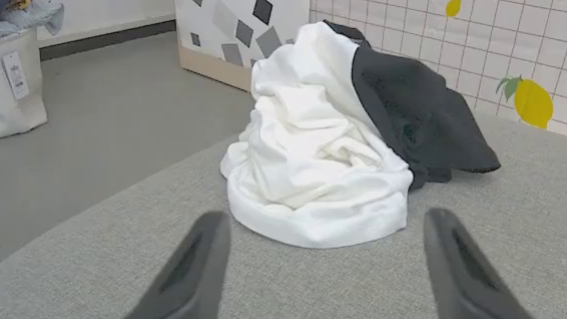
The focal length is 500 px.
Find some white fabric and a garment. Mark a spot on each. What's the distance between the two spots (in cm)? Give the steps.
White fabric: pixel (321, 180), depth: about 33.6 cm
Garment: pixel (418, 111), depth: about 37.5 cm
Offset in the image plane: about 9.1 cm
Depth offset = 37.5 - 33.6 = 3.9 cm
Total distance = sqrt(offset in the image plane^2 + depth offset^2) = sqrt(9.1^2 + 3.9^2) = 9.9 cm
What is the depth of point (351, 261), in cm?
32.1
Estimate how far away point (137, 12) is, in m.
1.825
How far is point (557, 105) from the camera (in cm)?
92.6
